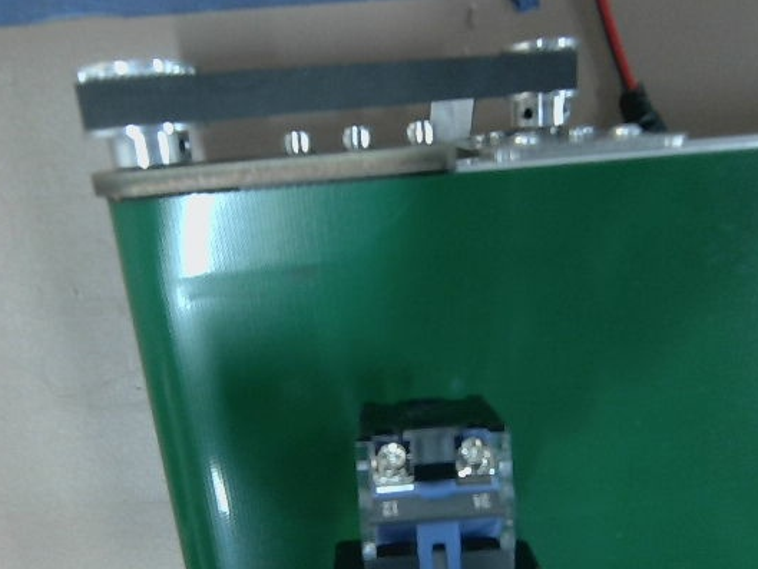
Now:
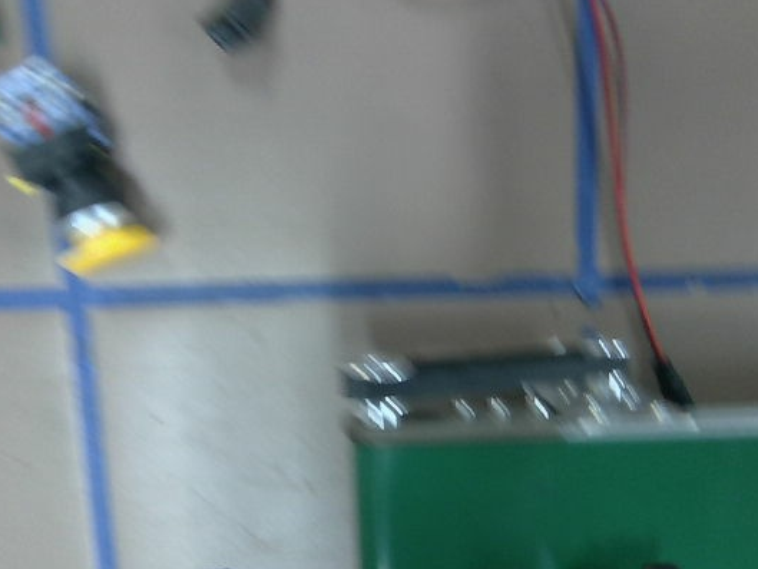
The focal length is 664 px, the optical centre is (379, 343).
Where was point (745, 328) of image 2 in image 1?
out of view
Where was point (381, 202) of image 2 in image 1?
out of view
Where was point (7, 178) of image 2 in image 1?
out of view
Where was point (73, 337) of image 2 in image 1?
out of view
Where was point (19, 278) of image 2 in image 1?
out of view
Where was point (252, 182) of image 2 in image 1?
out of view
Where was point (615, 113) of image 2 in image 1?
out of view
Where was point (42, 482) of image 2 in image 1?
out of view
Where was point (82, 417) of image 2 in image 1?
out of view
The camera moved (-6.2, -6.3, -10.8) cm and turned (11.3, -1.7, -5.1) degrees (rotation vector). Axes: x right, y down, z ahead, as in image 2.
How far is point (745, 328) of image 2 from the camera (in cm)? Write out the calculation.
In image 1: out of view, so can't triangulate
Depth by eye ≈ 32.7 cm
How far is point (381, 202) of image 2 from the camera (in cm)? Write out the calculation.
In image 1: out of view, so can't triangulate
Depth by eye ≈ 31.2 cm
